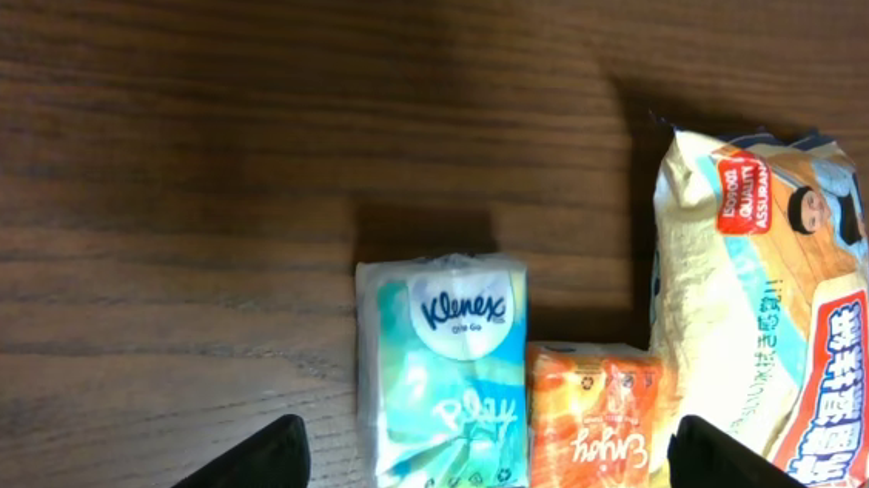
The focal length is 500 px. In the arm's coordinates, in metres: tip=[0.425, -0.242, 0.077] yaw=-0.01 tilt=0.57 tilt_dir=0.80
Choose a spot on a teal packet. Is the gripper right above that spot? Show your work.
Teal packet: pixel (442, 305)
Going straight down, the gripper lands at: (408, 378)
Offset right in the picture ≈ 0.010 m
Offset up in the picture ≈ 0.020 m
Picture right, in the arm's axes = (cos(yaw), sin(yaw)) = (cos(-0.01), sin(-0.01)) = (1.000, -0.010)
Picture up, in the arm's axes = (-sin(yaw), cos(yaw)) = (0.010, 1.000)
Move = offset right · picture right + offset up · picture up = 0.010 · (1.000, -0.010) + 0.020 · (0.010, 1.000) = (0.010, 0.020) m
New position = tip + move = (0.425, -0.242) + (0.010, 0.020) = (0.435, -0.222) m
Length of the move = √(0.010² + 0.020²) = 0.022 m
Lined up (within 0.02 m)? 0.022 ≥ 0.02, so no
